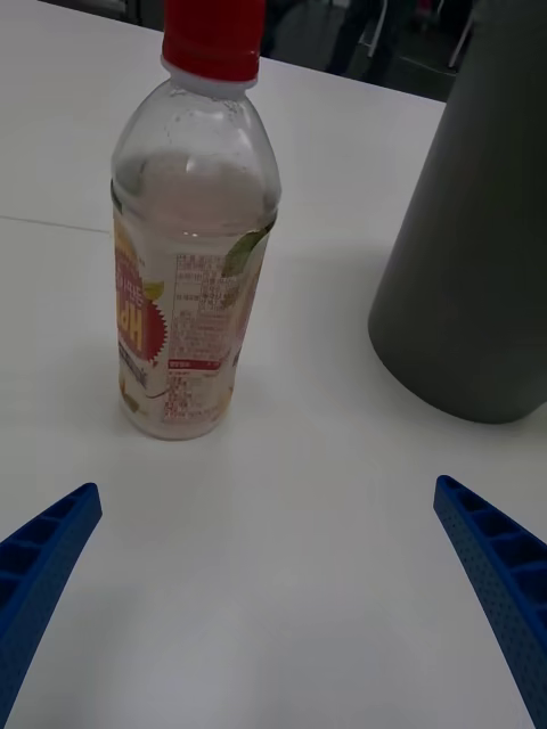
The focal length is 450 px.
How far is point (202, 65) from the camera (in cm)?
14.0
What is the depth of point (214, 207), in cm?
16.1
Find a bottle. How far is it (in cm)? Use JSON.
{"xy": [196, 190], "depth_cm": 15.7}
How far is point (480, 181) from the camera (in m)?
0.23
